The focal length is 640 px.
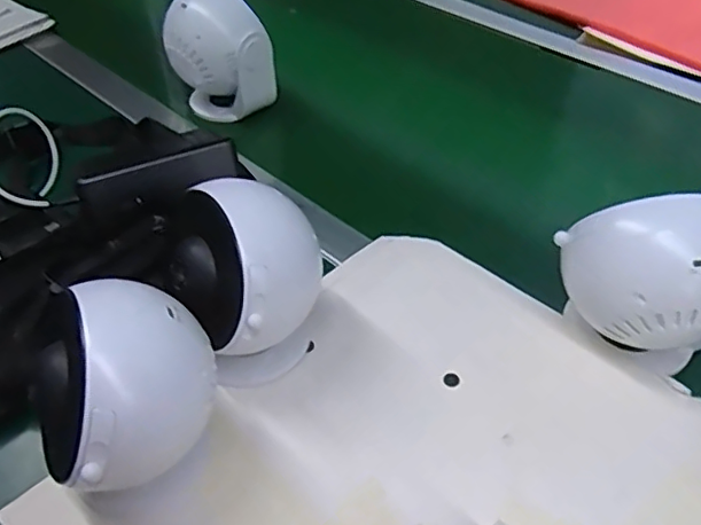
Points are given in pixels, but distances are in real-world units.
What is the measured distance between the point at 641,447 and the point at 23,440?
1.251 feet

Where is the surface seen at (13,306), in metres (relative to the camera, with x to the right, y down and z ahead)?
(-0.240, 0.032, 0.456)

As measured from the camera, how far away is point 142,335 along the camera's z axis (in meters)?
0.32

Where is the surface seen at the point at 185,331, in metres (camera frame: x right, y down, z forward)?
(-0.085, 0.036, 0.328)

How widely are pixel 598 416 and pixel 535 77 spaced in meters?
0.86

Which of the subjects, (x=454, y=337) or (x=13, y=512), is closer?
(x=13, y=512)

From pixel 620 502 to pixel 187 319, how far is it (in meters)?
0.26

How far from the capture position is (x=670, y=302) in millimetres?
360

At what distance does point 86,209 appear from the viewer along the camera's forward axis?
1.615 ft

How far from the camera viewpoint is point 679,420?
38.5 cm

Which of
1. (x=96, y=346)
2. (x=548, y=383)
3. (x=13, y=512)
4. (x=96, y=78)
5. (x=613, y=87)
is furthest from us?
(x=613, y=87)

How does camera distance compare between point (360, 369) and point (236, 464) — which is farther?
point (360, 369)

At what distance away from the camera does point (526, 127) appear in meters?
1.17

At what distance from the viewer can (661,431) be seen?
14.98 inches

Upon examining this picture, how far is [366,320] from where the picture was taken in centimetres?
46.2

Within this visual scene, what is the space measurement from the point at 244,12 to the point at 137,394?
16.37 inches

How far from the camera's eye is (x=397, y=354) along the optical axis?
0.44 meters

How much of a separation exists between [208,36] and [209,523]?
1.442ft

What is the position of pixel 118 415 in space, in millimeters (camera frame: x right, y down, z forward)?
(-107, 71, 295)

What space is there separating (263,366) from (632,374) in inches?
9.56

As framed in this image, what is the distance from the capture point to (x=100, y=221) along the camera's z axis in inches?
19.31

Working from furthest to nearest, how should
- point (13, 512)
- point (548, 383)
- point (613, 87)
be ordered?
point (613, 87) → point (548, 383) → point (13, 512)

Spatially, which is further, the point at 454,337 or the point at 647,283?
the point at 454,337
